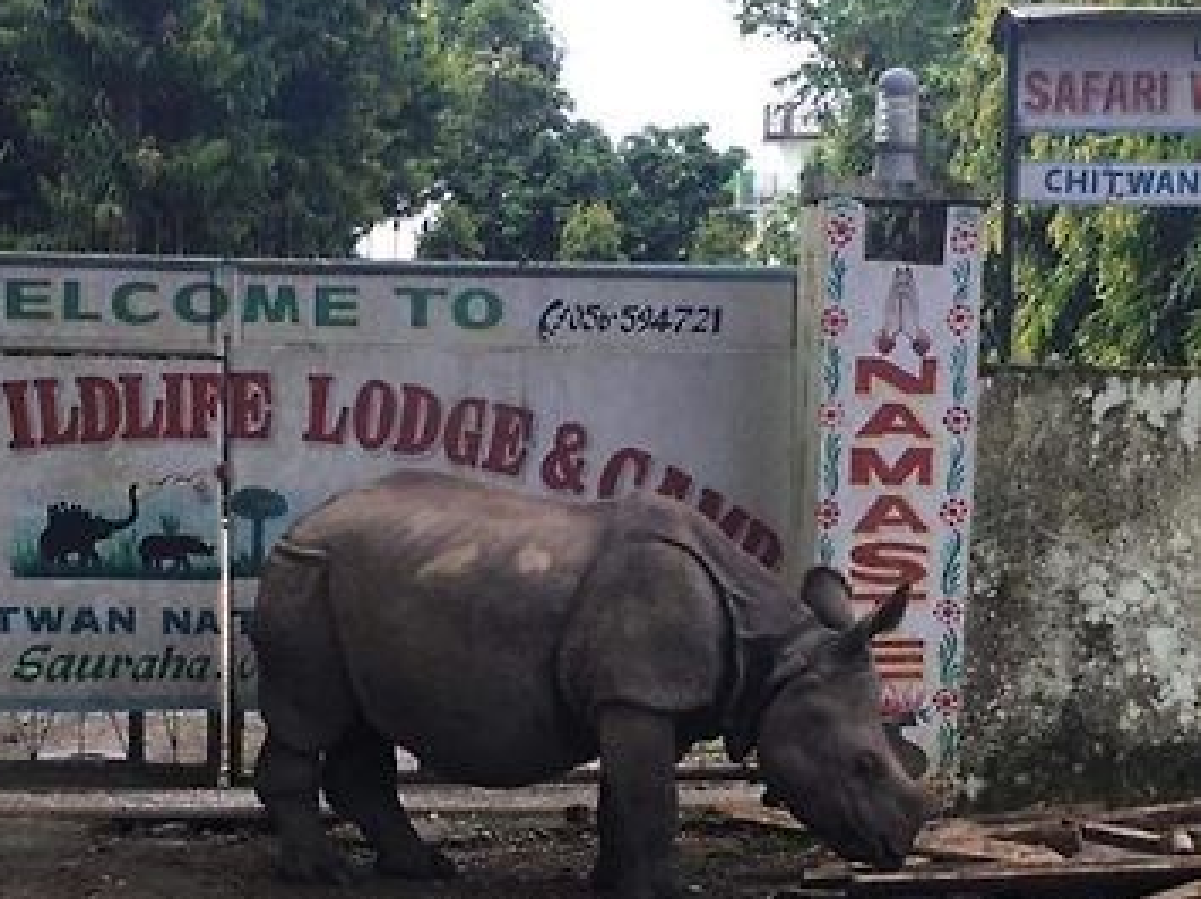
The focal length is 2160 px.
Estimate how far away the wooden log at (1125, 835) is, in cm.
747.5
